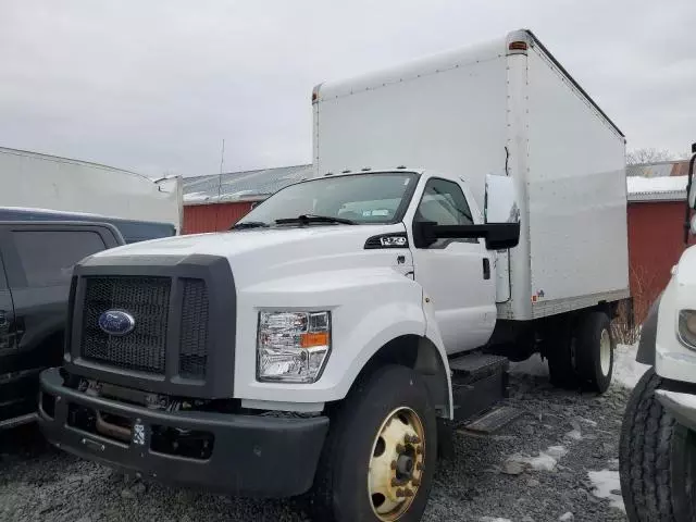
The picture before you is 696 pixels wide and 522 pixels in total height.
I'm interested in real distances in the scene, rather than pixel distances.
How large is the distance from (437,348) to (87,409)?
196 centimetres

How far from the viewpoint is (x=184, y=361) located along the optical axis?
2598 mm

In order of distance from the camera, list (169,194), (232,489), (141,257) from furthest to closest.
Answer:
(169,194) → (141,257) → (232,489)

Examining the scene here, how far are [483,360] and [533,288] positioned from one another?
92 centimetres

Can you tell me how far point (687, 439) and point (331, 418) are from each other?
162 cm

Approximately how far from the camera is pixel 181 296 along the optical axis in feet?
8.51

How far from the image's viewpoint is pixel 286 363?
255 centimetres

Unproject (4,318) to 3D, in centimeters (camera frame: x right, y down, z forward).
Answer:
(-233, 39, 382)

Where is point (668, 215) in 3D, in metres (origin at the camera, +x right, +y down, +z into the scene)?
(7.66, -1.08, 13.44)

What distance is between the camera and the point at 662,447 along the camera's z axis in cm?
267

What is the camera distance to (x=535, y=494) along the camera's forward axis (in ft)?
12.2

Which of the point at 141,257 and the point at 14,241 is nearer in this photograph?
the point at 141,257

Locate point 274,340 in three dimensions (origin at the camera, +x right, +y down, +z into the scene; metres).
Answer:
(-0.34, 0.36, 2.56)

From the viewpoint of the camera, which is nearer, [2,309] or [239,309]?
[239,309]

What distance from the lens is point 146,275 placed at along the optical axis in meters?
2.75

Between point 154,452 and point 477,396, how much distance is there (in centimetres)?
232

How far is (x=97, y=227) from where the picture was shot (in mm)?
4797

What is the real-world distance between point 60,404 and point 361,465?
1.62m

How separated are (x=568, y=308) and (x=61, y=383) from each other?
4.54 metres

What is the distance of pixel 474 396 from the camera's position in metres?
3.94

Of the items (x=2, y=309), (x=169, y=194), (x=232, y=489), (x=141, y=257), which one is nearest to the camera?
(x=232, y=489)

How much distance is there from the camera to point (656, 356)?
2.30 m

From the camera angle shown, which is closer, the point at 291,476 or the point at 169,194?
the point at 291,476
